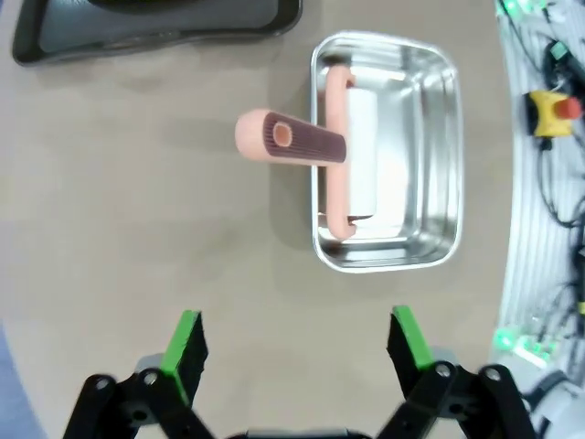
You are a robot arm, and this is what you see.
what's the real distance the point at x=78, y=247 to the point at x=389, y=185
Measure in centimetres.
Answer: 30.2 cm
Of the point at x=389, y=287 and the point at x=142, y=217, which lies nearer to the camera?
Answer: the point at x=142, y=217
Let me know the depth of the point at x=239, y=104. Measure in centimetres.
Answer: 27.3 cm
